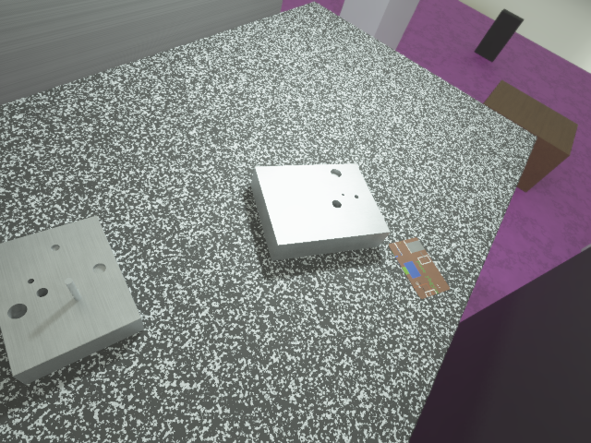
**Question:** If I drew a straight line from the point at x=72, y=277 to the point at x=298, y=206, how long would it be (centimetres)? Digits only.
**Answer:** 25.4

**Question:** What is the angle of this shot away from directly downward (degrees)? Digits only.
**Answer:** 39

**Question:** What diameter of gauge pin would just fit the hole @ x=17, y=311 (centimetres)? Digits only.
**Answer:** 1.4

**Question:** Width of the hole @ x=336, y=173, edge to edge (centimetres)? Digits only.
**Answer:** 1.6

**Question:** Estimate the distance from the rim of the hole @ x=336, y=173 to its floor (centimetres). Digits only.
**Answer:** 0.8

